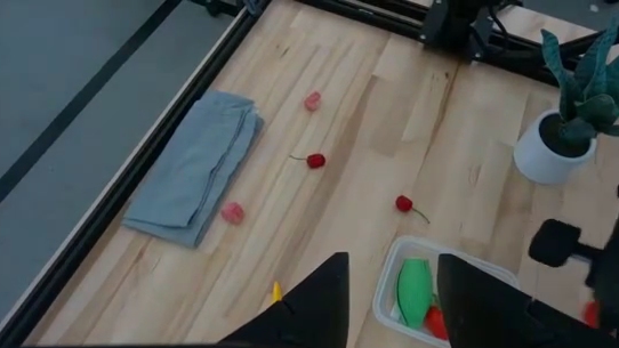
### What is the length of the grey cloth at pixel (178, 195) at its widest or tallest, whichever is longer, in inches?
roughly 9.9 in

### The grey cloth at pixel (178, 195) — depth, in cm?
roughly 53.3 cm

